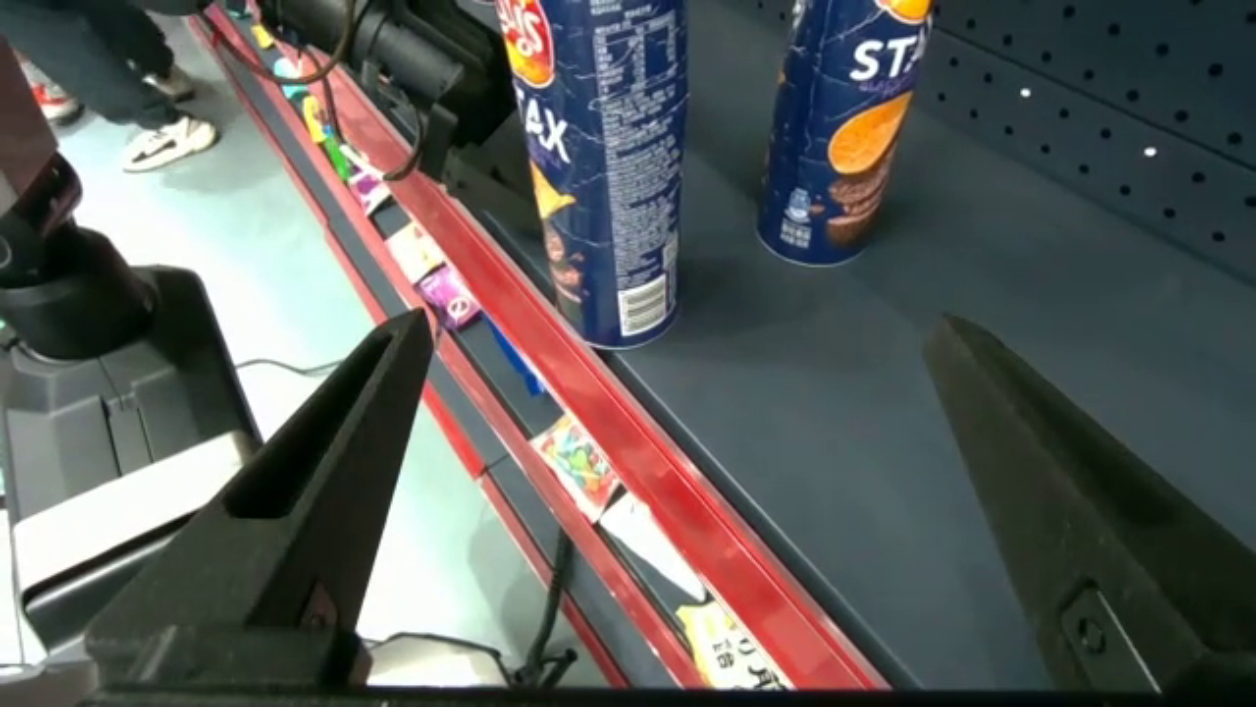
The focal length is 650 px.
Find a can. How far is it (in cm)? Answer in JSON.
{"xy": [856, 38], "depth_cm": 24.0}
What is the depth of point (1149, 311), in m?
0.309
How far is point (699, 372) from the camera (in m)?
0.299
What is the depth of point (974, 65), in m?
0.387
